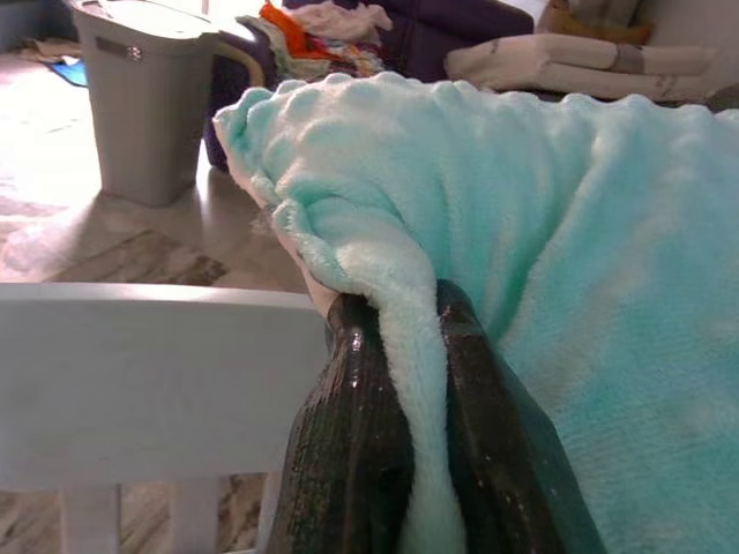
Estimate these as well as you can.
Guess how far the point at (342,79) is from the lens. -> About 139 millimeters
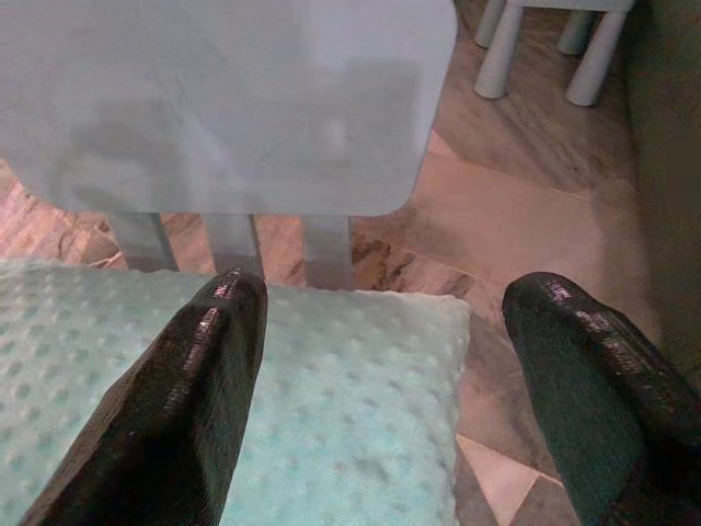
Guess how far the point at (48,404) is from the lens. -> About 293 millimeters
